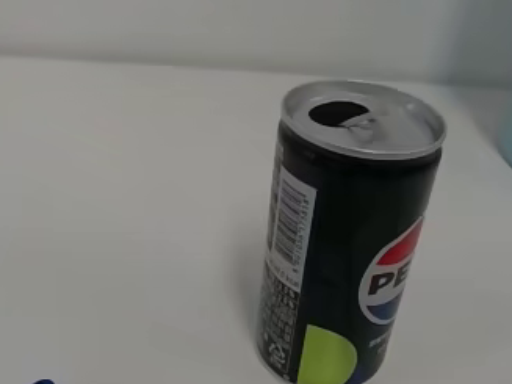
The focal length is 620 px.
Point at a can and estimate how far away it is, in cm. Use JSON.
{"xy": [351, 187], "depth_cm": 18.0}
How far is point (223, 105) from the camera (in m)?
0.434
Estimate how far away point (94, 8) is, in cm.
45.6
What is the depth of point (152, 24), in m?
0.465
